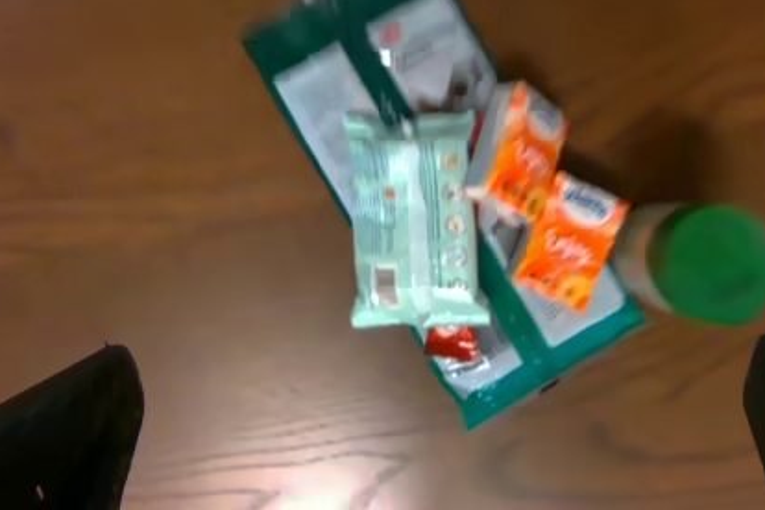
Tell me which way, left or right, the TCP should go for the pale green wipes packet at x=411, y=207. Tell me briefly. -> Looks like left.
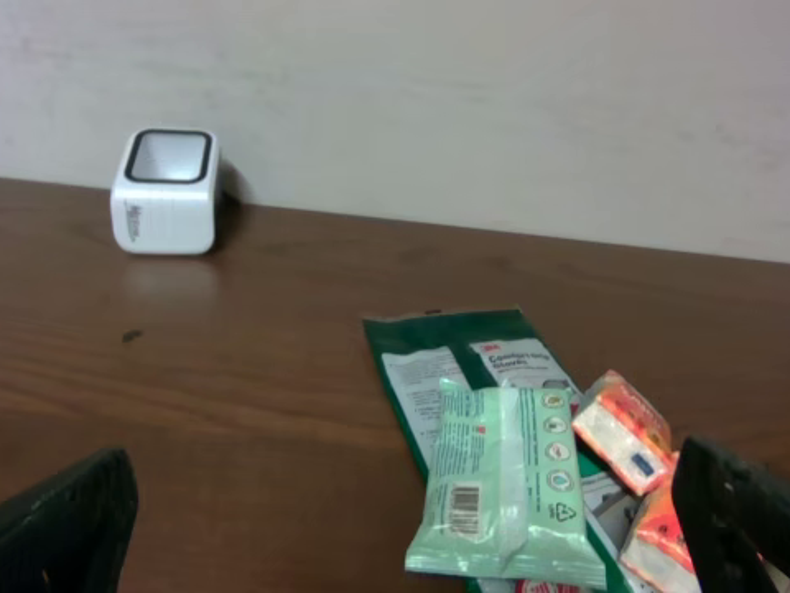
Tell me which way, left or right, the TCP should go for the white barcode scanner at x=163, y=190. Tell me briefly. -> Looks like left.
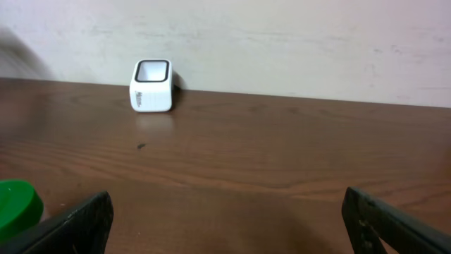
Tell me which way, left or right, the TCP should go for the cap at x=21, y=202. Tell me briefly. -> Looks like left.
